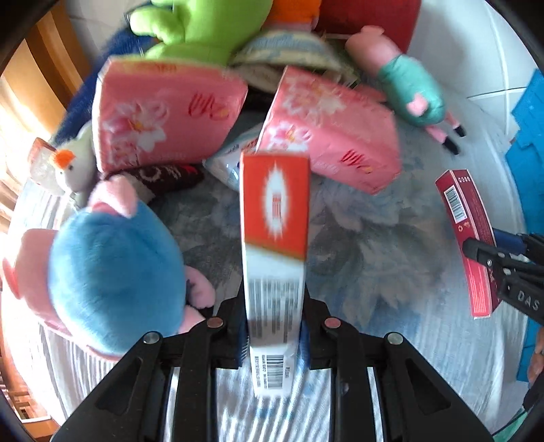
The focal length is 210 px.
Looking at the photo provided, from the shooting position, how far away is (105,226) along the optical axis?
0.082m

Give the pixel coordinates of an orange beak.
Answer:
(63, 158)

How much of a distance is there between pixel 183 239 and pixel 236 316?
109mm

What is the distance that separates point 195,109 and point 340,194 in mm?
144

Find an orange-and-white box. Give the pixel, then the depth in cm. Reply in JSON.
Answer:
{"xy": [273, 238], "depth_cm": 7.0}

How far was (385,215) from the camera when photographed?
0.578 ft

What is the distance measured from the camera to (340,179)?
17.0 centimetres

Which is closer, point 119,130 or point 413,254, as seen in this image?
point 119,130

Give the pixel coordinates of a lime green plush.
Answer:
[201,27]

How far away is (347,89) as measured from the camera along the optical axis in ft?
0.513

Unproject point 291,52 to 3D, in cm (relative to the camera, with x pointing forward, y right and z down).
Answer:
(13.8, 1.8, -16.1)

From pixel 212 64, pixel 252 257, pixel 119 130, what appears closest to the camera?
pixel 252 257

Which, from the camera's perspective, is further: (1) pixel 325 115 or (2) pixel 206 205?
(2) pixel 206 205

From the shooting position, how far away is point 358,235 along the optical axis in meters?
0.170

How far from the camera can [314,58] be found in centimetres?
14.7

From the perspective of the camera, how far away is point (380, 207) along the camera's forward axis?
17.9cm

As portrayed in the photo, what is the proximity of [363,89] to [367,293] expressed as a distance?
0.820 ft

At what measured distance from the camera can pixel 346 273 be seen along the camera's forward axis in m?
0.159

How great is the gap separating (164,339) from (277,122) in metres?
0.140

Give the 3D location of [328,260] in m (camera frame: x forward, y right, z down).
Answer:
(0.163, 0.046, 0.024)
